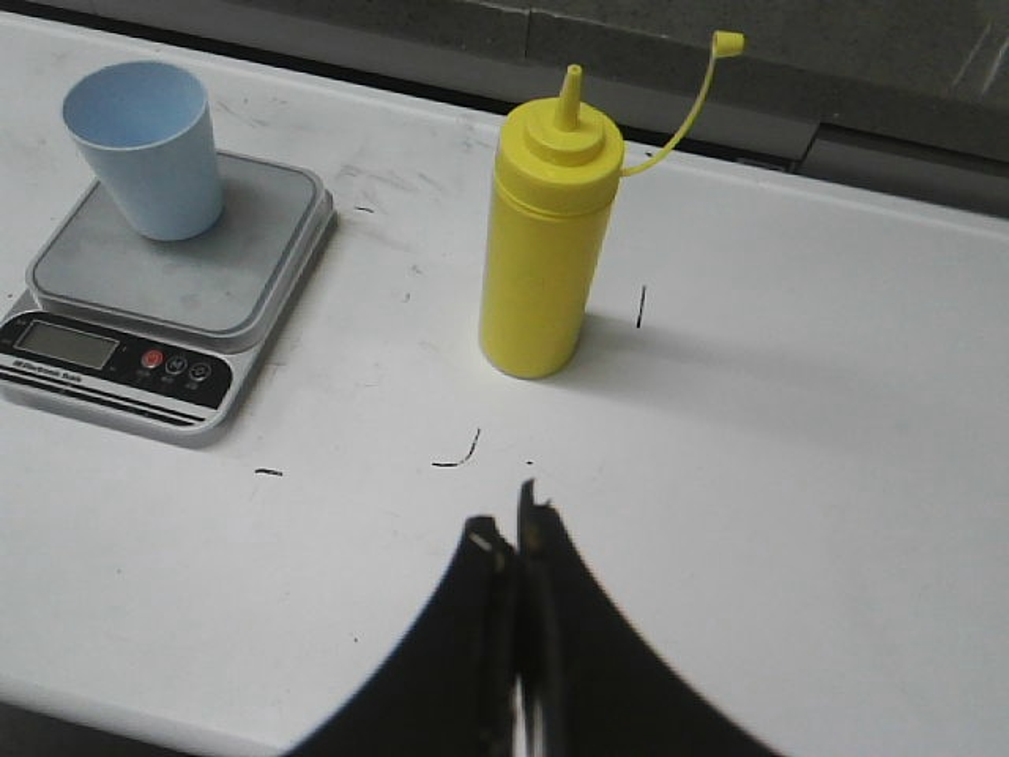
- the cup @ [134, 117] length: 98 mm.
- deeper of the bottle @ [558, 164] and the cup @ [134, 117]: The cup.
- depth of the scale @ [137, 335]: 456 mm.
